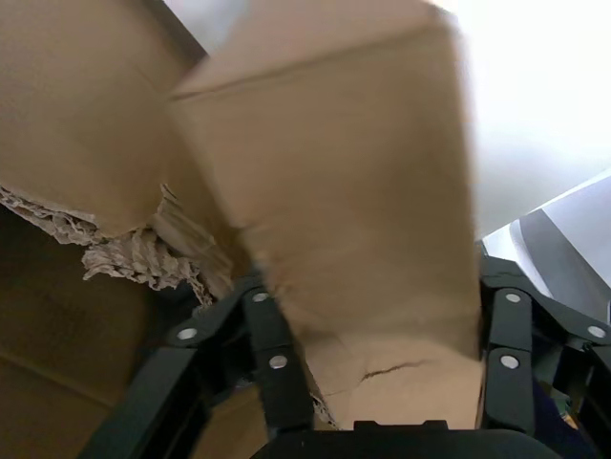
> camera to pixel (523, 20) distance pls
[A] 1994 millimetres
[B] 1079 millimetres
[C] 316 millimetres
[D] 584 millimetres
[C]
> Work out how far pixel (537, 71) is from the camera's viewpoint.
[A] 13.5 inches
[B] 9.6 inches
[A]
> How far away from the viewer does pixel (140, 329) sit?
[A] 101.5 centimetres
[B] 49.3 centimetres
[B]
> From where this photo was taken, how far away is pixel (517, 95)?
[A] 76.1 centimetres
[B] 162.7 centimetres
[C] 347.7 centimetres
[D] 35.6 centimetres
[D]
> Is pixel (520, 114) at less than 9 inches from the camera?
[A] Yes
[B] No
[B]
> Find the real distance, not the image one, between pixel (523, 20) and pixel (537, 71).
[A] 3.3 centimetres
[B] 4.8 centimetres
[B]
